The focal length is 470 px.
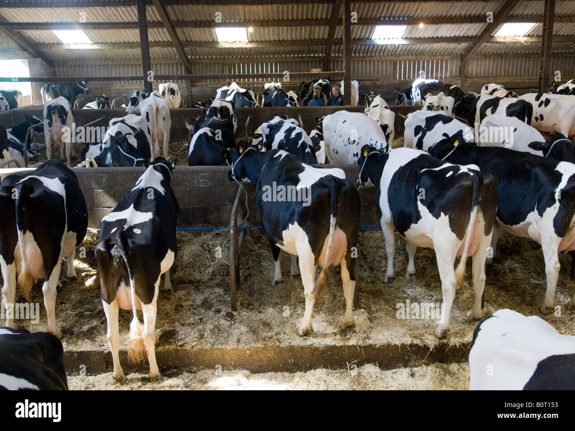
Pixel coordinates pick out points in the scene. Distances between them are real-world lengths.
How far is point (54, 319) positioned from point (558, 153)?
6.82 meters

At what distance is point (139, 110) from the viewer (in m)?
11.8

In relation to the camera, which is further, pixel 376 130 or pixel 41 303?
pixel 376 130

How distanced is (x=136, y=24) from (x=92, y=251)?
970 cm

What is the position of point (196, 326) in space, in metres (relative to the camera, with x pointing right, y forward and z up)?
(-0.97, 5.01, -1.19)

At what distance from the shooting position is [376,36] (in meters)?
19.2

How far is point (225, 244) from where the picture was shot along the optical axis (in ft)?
21.1

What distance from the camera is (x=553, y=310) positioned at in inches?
204

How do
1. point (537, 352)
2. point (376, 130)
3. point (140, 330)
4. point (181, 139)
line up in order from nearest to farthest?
point (537, 352) < point (140, 330) < point (376, 130) < point (181, 139)

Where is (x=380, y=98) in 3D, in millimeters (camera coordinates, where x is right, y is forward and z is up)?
(2061, 10386, 2591)

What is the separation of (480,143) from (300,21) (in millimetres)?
10037

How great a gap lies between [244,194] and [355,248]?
7.65 ft

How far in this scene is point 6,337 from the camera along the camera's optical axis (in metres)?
2.70

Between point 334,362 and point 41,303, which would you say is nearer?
point 334,362

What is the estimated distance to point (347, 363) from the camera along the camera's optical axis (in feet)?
15.1

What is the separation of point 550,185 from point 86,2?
1342cm

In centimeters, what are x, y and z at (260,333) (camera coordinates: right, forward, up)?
(-28, 484, -122)

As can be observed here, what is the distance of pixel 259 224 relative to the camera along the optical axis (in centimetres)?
668

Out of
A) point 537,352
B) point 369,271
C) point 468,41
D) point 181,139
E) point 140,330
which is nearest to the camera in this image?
point 537,352

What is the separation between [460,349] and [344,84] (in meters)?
9.47

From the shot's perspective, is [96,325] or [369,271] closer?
[96,325]

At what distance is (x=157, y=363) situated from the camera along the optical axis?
4.56 m
